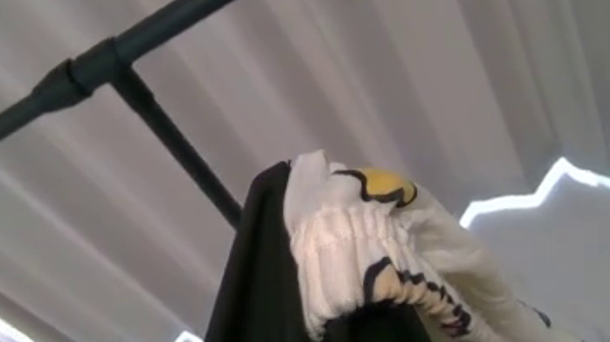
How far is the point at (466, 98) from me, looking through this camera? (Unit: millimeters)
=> Estimated at 1286mm.
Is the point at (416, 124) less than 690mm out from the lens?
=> No.
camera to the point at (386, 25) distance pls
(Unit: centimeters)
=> The camera is 113.7cm from the point at (386, 25).
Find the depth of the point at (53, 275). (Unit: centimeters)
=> It's about 139.1cm away.
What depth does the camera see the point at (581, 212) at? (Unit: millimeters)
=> Roughly 1419mm from the viewpoint.
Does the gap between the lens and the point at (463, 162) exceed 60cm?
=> Yes.
